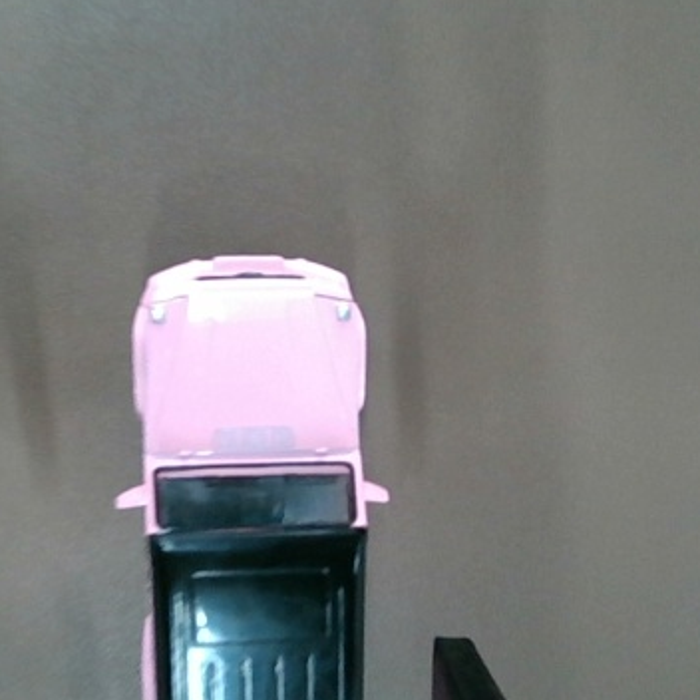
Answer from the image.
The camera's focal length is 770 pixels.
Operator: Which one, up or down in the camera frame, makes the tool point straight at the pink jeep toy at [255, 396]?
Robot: up
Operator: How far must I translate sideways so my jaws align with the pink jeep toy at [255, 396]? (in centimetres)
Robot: 1.0 centimetres to the right
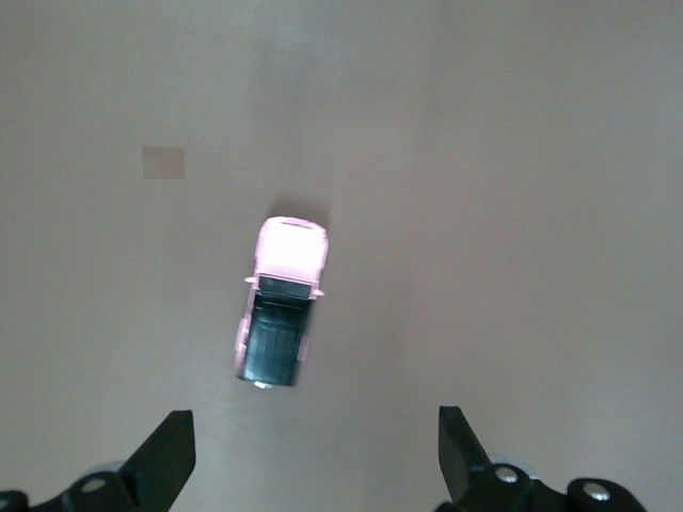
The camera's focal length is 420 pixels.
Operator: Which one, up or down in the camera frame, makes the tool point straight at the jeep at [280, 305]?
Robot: up
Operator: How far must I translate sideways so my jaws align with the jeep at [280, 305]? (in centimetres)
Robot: 3.7 centimetres to the left
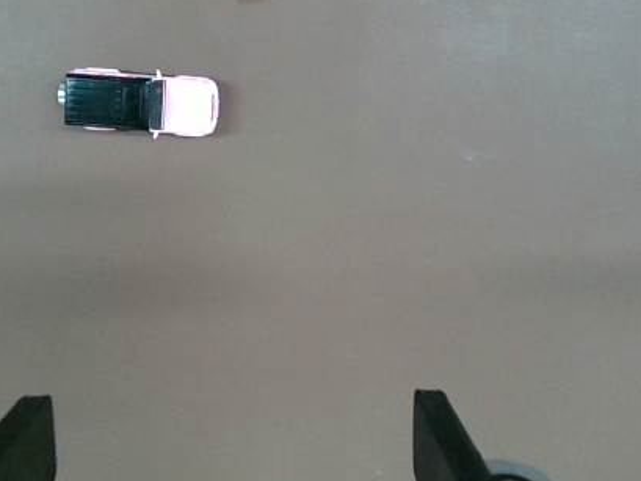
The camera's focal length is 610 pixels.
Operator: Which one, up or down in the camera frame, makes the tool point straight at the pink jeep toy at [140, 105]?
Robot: up
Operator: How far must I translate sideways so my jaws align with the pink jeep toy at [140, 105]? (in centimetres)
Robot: 10.2 centimetres to the left
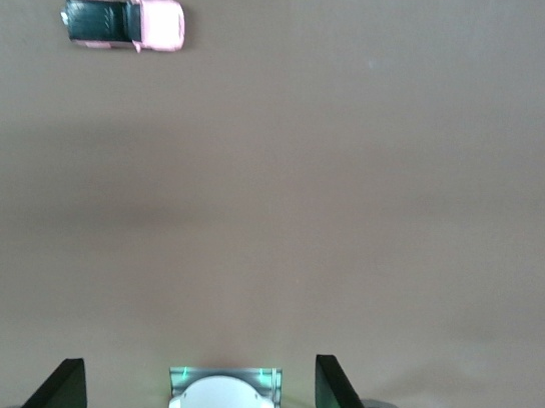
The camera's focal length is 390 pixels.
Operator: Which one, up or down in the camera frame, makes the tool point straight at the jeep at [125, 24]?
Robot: up
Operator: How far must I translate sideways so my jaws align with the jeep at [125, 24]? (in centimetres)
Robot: 10.2 centimetres to the left
